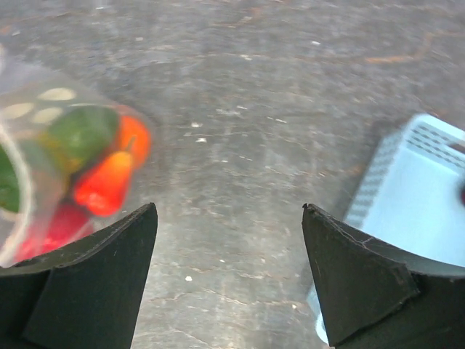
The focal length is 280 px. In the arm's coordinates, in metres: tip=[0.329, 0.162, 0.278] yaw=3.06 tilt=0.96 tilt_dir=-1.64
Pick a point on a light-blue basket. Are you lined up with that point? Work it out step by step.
Light-blue basket: at (407, 203)
Going straight down, the gripper lands at: (232, 199)
Offset right in the image ~ 0.258 m
Offset up in the image ~ -0.005 m
Image right, in the arm's axes = (cos(yaw), sin(yaw)) = (cos(3.06), sin(3.06)) = (-0.997, 0.082)
Image up, in the arm's axes = (-sin(yaw), cos(yaw)) = (-0.082, -0.997)
Move = offset right * image right + offset up * image up = 0.258 * (-0.997, 0.082) + (-0.005) * (-0.082, -0.997) = (-0.257, 0.026) m
New position = tip + move = (0.329, 0.162) + (-0.257, 0.026) = (0.072, 0.188) m
Length of the move = sqrt((-0.257)**2 + 0.026**2) = 0.258 m
Lined up (within 0.02 m)? 0.258 >= 0.02, so no
